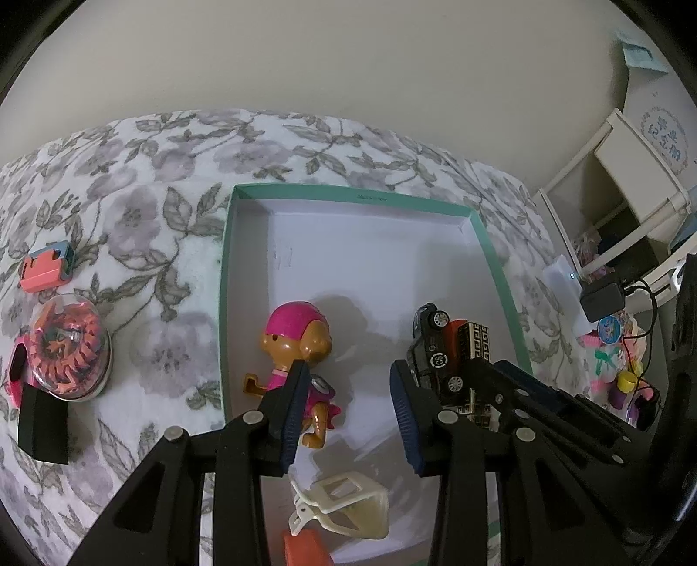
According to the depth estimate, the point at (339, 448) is 0.152m from the camera.
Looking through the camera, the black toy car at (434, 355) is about 0.160m away.
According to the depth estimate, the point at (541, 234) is 0.343m from the camera.
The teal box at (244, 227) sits 0.192m from the camera.
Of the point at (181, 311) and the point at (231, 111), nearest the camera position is the point at (181, 311).
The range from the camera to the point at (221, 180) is 0.209m.
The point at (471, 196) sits 0.308m from the camera.
